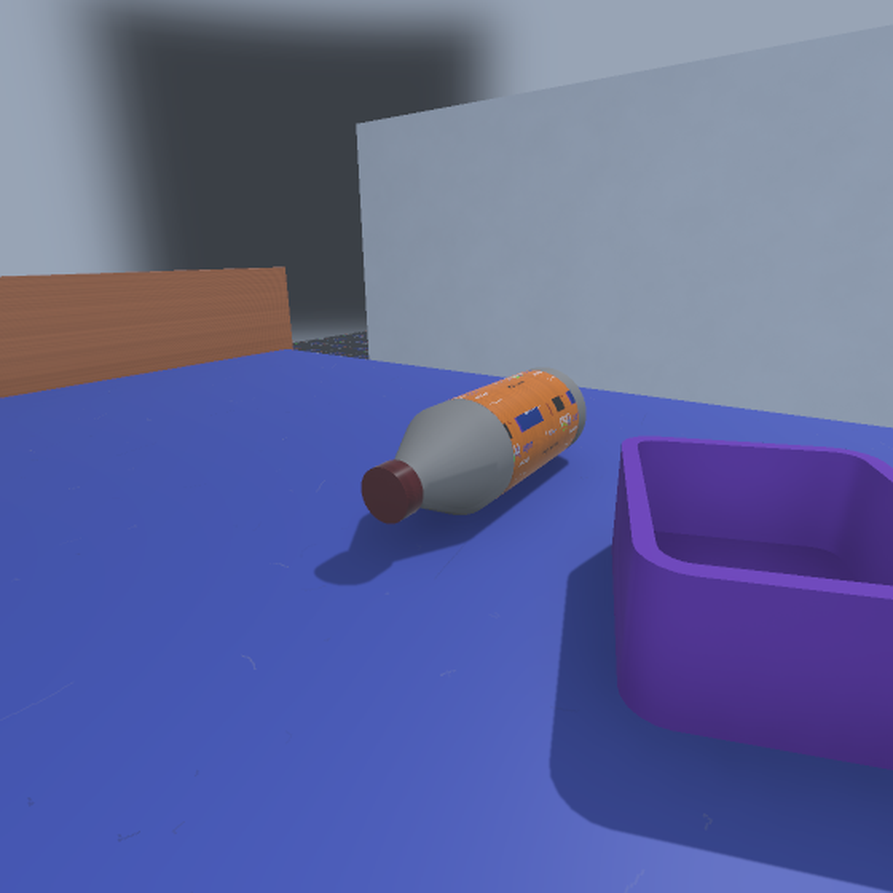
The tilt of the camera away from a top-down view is 71 deg.
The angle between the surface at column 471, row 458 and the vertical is 21 deg.
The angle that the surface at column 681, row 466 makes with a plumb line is 0 deg.
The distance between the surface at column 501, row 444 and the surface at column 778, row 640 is 17.3 centimeters.
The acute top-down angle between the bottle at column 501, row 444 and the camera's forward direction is 34 deg.
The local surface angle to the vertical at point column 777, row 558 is 90 deg.
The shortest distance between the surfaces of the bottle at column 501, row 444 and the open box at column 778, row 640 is 6.1 centimeters.
